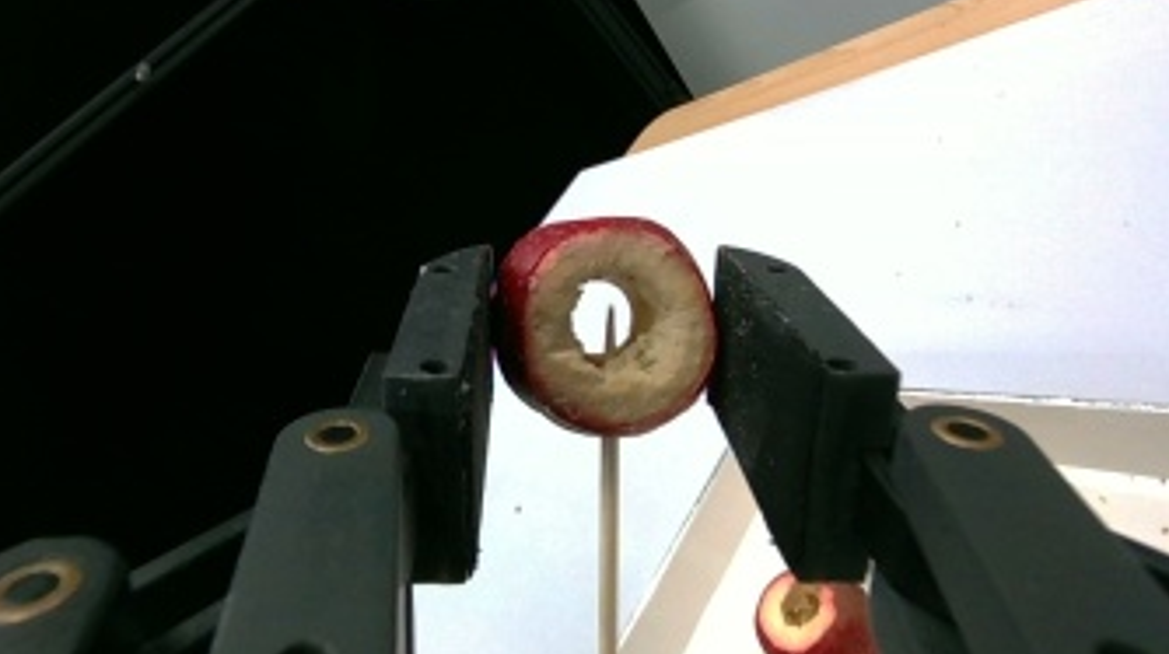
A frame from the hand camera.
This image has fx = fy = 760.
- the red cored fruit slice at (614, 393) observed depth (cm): 8
